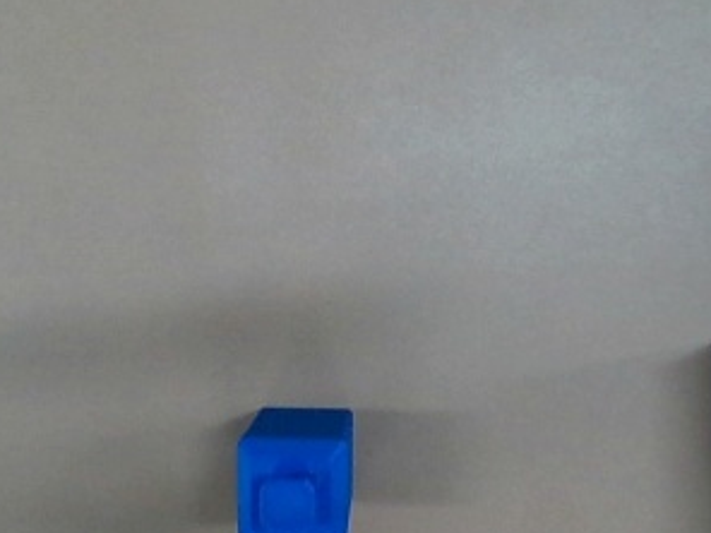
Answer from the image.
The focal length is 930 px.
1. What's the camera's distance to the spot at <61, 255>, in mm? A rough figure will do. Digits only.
444
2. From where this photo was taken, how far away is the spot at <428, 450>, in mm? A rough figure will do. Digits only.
442
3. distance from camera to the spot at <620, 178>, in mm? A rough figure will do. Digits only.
431
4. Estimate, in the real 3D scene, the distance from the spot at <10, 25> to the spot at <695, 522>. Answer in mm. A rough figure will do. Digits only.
399
